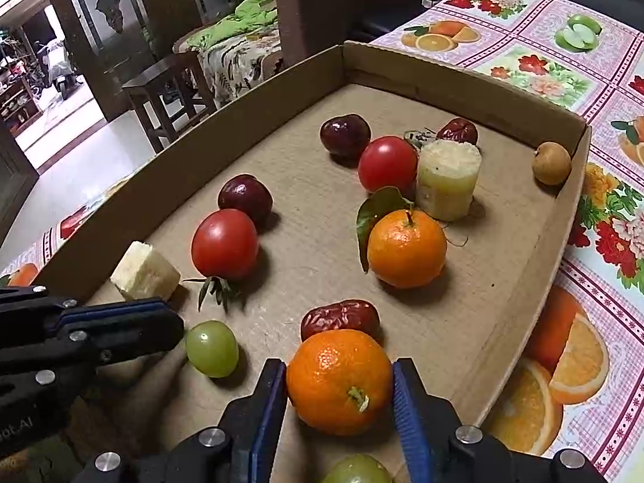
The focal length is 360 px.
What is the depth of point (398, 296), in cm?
15.6
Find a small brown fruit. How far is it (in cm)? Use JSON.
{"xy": [551, 163], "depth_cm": 17.0}
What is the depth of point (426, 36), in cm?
31.4
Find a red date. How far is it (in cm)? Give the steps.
Pixel: (338, 318)
Endpoints: (301, 321), (379, 318)
Apparent size = sqrt((379 - 301)^2 + (321 - 318)^2) = 78 px
Actual size: about 3.0 cm
Distance = focal length * actual size / apparent size = 360 * 3.0 / 78 = 13.8 cm
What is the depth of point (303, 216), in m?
0.188
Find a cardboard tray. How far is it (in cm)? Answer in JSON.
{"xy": [466, 92], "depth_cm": 21.4}
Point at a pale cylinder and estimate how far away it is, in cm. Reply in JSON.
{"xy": [447, 178], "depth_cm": 15.5}
